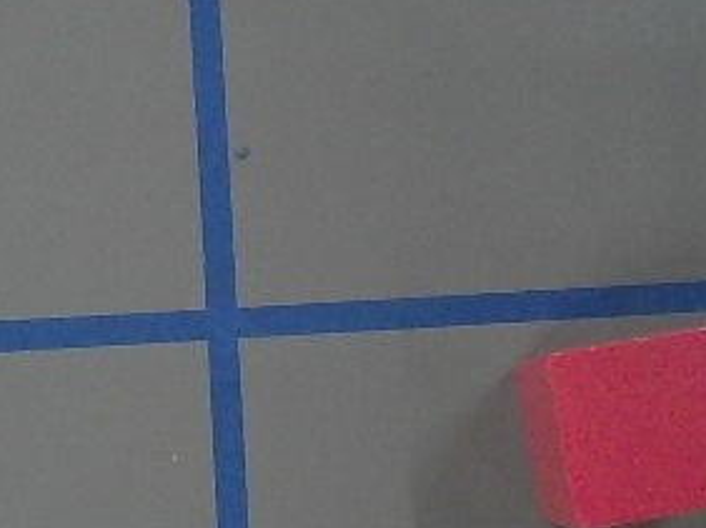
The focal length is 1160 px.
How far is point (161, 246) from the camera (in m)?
0.378
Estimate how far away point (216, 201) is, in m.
0.379
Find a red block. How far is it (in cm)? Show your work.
Position in the image: (629, 416)
Edges: (614, 343), (648, 518)
Apparent size = √((648 − 614)² + (518 − 343)²) = 178 px
Real size ≈ 5.0 cm
Depth = focal length × real size ÷ apparent size = 1160 × 5.0 ÷ 178 = 32.6 cm
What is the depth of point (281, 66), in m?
0.382
